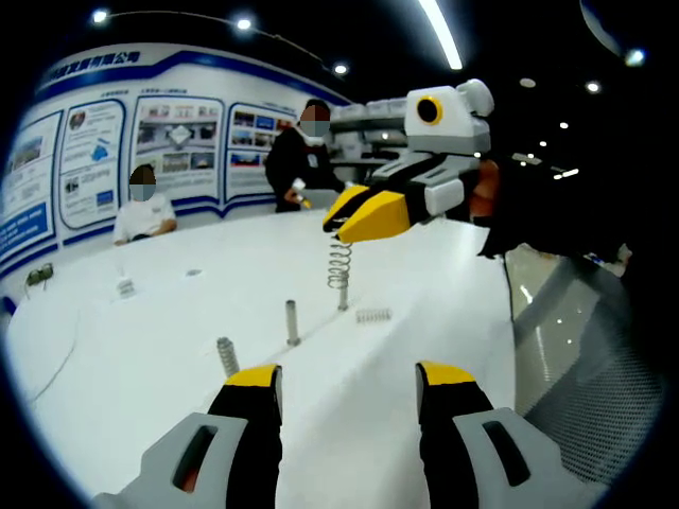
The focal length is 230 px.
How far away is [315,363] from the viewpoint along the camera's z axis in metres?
0.230

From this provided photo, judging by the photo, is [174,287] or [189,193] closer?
[174,287]

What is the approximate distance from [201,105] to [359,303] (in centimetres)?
235.4

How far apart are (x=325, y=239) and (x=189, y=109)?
6.604ft

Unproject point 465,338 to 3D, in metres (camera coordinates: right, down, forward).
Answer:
(0.168, 0.109, 0.268)

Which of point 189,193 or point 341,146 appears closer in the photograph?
point 189,193

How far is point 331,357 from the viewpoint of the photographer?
239 mm

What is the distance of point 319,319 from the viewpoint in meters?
0.312

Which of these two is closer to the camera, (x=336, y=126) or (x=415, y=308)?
(x=415, y=308)

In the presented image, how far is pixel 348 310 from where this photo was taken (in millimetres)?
342

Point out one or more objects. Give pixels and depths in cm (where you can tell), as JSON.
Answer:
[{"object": "spring", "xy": [337, 264]}, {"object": "metal pin", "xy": [342, 298], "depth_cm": 33.4}]

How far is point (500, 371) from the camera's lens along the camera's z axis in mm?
199

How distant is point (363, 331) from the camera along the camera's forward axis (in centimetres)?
29.0

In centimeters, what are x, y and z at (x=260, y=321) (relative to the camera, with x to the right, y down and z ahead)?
(-11.8, 8.7, 29.3)

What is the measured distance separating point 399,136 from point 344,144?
5.899 ft

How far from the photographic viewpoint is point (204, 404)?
0.149 meters

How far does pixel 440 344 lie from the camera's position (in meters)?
0.262

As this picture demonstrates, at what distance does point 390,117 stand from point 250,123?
156.5 cm
